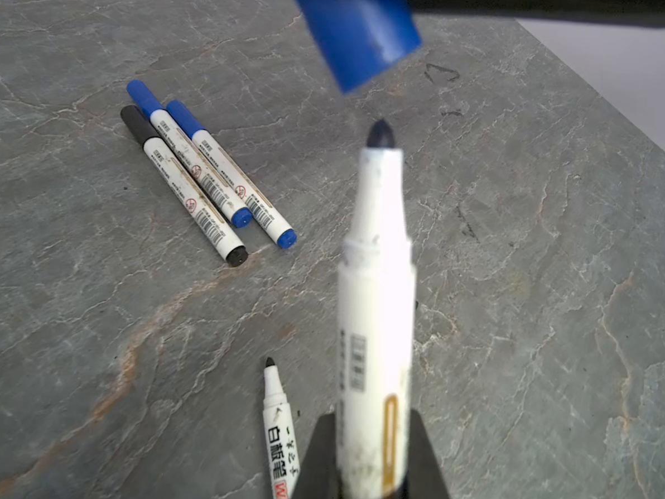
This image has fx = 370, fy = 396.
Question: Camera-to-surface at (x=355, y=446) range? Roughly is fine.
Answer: 7cm.

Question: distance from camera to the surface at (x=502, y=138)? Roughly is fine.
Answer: 37cm.

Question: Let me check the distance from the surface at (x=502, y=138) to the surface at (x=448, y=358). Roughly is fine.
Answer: 24cm.

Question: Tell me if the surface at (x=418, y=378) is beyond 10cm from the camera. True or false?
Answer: True.

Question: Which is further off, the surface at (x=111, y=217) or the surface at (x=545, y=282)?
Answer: The surface at (x=545, y=282).

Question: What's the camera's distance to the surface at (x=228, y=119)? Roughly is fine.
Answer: 30cm.

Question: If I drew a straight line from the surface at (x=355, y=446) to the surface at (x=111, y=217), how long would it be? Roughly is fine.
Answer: 23cm.

